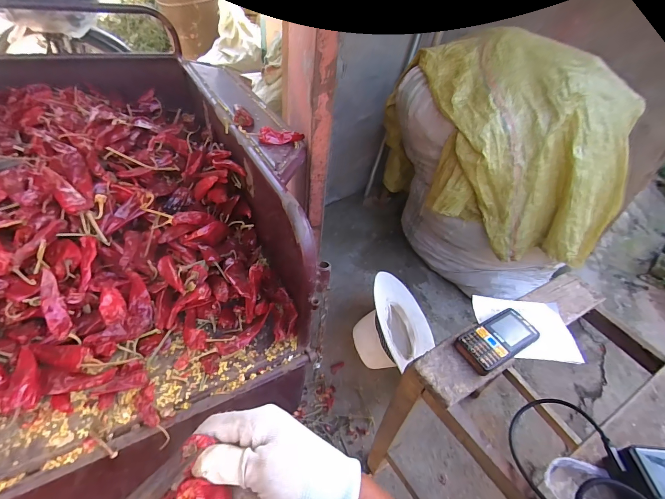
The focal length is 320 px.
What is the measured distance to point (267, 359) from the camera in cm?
47.2

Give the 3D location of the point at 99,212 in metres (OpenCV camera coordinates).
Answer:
(-0.364, -0.058, 0.506)

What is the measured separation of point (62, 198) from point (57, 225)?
41 mm

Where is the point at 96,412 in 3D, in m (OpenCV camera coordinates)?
(-0.288, 0.200, 0.397)

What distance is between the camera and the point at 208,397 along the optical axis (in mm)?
434

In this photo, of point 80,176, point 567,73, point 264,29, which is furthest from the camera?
point 264,29

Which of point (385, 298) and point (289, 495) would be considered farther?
point (385, 298)

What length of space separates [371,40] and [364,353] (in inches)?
38.46

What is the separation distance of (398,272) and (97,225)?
920 mm

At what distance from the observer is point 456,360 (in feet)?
1.464

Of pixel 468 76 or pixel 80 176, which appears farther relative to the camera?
pixel 468 76

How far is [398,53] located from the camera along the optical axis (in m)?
1.158

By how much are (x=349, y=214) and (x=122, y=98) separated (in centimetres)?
87.4

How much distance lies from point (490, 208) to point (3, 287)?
0.940 metres

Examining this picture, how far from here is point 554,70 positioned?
0.737 metres

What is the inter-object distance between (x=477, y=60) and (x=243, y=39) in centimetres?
162.0

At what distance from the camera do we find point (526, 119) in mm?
737

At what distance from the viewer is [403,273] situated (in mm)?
1175

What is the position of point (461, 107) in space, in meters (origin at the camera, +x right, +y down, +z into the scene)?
(0.305, -0.336, 0.765)

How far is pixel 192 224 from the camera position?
0.557 meters

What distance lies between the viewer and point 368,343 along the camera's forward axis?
85.6 centimetres

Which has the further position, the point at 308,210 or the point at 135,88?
the point at 135,88

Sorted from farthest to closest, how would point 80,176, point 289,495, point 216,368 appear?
point 80,176, point 216,368, point 289,495
